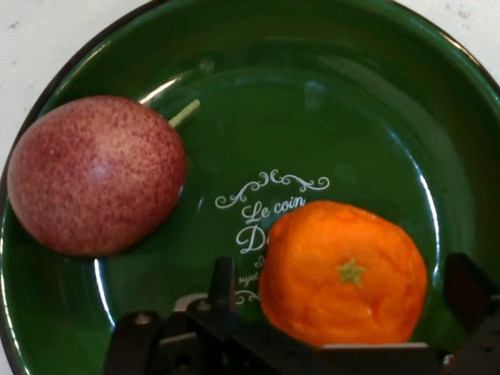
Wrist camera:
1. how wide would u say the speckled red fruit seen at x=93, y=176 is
Best guess: 6.6cm.
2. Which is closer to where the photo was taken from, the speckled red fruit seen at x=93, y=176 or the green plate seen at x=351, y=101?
That's the speckled red fruit.
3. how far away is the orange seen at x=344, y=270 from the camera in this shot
The camera is 16.9cm from the orange seen at x=344, y=270.
